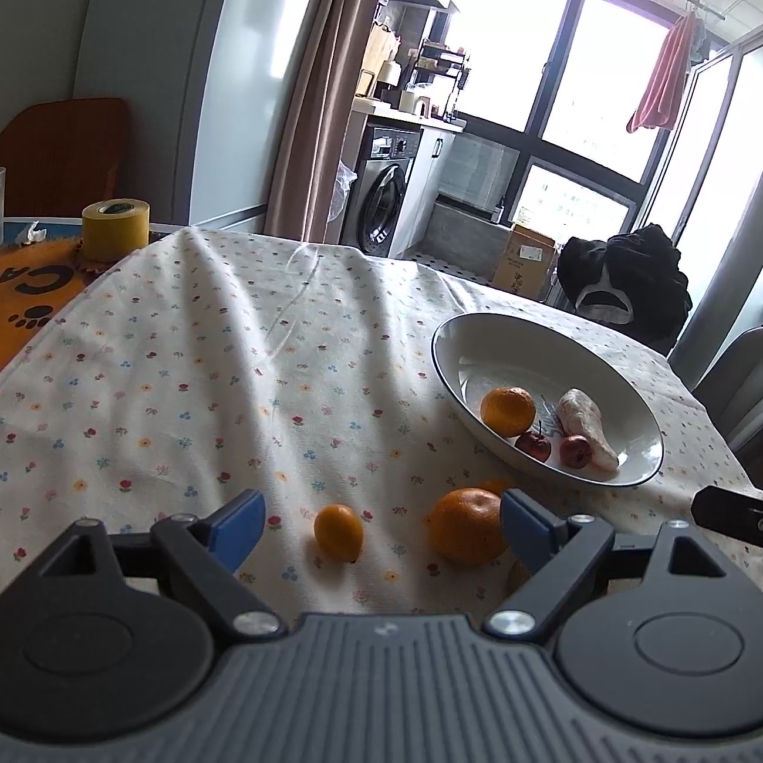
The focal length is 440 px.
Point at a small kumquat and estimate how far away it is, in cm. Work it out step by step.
Location: (338, 533)
Opposite edges: (313, 533), (364, 533)
Size in the image = 364 − 313 = 51 px
Actual size ≈ 2.4 cm
Distance = focal length × actual size / size in the image = 440 × 2.4 / 51 = 20.7 cm
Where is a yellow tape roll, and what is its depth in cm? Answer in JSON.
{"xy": [115, 229], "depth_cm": 36.9}
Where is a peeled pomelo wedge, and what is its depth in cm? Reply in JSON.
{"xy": [587, 429], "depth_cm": 30.7}
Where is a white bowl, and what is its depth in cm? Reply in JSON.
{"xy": [507, 335], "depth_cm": 38.7}
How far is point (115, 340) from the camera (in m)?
0.285
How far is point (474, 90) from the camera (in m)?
2.318
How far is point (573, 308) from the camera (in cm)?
123.0
